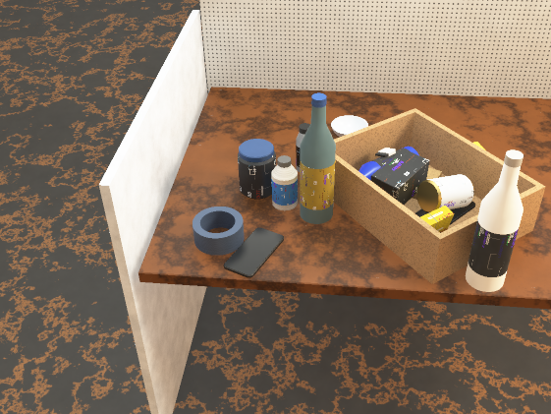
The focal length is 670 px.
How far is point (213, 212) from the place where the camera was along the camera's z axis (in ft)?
4.851

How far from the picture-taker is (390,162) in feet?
4.865

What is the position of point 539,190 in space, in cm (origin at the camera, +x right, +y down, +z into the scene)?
(55.1, -3.5, 139.8)

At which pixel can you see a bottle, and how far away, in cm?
(317, 166), 141.5 cm

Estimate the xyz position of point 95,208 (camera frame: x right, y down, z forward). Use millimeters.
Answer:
(-689, 8, 2566)

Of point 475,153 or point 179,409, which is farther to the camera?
point 179,409

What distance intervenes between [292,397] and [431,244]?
2.523 ft

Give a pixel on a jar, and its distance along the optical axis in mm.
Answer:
[255, 167], 1526 mm

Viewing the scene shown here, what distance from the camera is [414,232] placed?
4.398ft

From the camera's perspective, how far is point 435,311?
2114 mm

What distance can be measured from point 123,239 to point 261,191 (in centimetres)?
36.8

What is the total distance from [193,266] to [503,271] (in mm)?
625

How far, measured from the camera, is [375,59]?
192.4 centimetres

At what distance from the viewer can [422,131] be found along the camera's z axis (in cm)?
165.7

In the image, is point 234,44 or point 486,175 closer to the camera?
point 486,175

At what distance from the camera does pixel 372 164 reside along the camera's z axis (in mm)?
1564

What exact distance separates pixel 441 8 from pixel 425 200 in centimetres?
63.3

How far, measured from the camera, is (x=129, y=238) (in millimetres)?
1382
